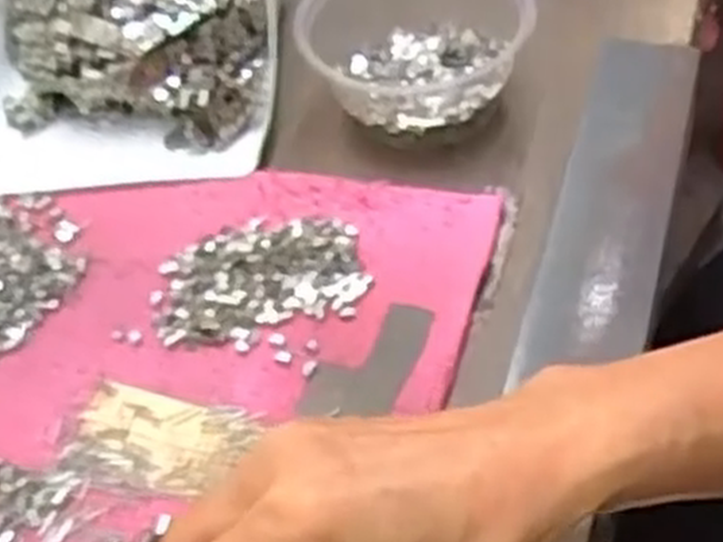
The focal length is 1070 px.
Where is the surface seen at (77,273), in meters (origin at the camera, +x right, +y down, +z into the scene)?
(-0.118, 0.001, 0.464)

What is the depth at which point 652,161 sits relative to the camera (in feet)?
1.54

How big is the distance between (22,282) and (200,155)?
0.10m

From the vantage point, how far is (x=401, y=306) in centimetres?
42.9

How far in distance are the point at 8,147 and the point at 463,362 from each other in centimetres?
24.6

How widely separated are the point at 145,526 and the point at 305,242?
5.31 inches

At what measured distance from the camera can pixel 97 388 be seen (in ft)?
1.40

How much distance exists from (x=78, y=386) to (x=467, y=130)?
0.20 meters

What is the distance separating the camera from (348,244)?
45.1cm

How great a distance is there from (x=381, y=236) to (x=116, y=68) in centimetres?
15.7

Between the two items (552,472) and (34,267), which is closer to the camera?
(552,472)

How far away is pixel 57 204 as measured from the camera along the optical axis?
1.626 ft

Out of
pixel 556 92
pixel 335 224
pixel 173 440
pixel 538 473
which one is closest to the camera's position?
pixel 538 473

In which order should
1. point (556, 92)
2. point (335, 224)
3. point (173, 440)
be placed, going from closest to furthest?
point (173, 440), point (335, 224), point (556, 92)

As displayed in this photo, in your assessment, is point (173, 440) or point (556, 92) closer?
point (173, 440)

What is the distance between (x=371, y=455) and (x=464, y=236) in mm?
168

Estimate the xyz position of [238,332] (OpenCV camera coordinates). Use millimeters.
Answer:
(-48, 25, 430)

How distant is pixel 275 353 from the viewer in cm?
42.2

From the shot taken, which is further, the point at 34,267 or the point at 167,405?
the point at 34,267

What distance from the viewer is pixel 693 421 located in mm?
304

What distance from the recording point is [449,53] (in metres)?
0.52

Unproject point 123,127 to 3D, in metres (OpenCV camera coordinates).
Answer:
(-0.113, -0.068, 0.528)

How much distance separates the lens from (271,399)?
412mm
